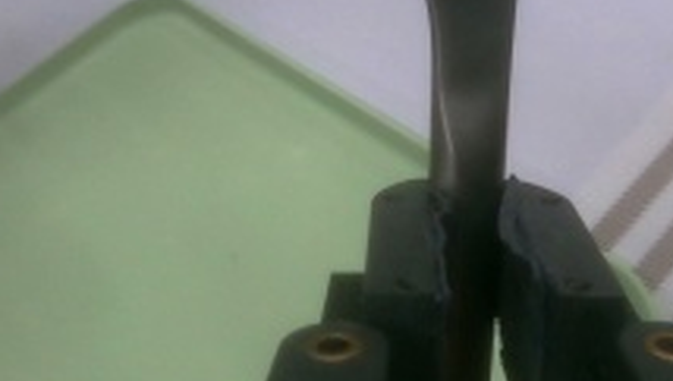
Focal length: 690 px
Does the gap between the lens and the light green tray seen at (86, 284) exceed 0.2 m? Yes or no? yes
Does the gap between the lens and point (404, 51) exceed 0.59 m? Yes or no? no
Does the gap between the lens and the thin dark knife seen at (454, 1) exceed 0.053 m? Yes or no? yes
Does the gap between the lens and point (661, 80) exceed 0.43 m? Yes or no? no
